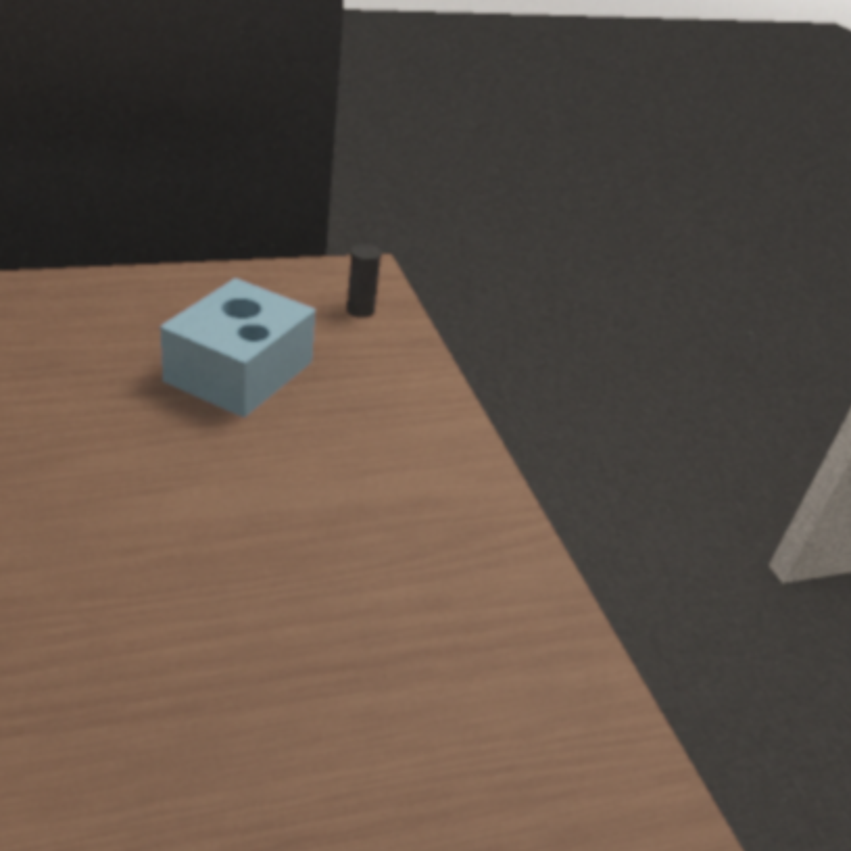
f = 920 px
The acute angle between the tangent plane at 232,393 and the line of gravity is 0 deg.
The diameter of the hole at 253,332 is 2.7 cm.
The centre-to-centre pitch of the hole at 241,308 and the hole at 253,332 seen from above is 3.9 cm.
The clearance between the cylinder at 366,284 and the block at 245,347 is 9.0 cm.
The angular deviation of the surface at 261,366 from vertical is 1 deg.
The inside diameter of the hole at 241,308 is 3.4 cm.
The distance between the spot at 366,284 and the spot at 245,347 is 17.9 cm.
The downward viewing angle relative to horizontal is 37 deg.
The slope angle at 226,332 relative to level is 1 deg.
